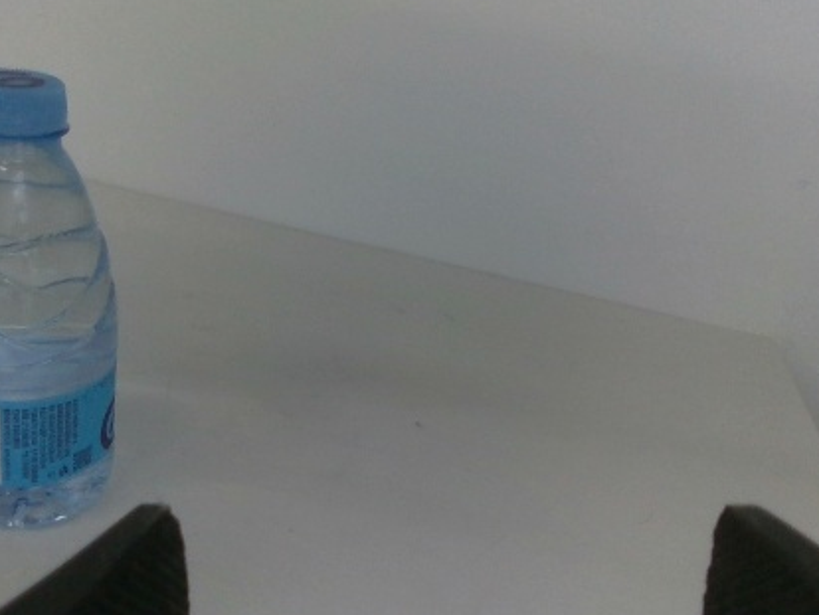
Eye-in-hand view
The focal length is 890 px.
Should a planner that only sees the left half of the picture be able to grasp the bottle near 16,273?
=> Yes.
From the camera's view, to sweep the blue cap near 12,97 away from the gripper, do you sweep to the right?
=> No.
A puck slides from the bottle near 16,273 horizontally toward the left border of the image. Will it go over the image's central vertical line?
=> No.
When a scanner sweeps this picture from top to bottom, does it reach the bottle near 16,273 earlier than the blue cap near 12,97?
=> No.
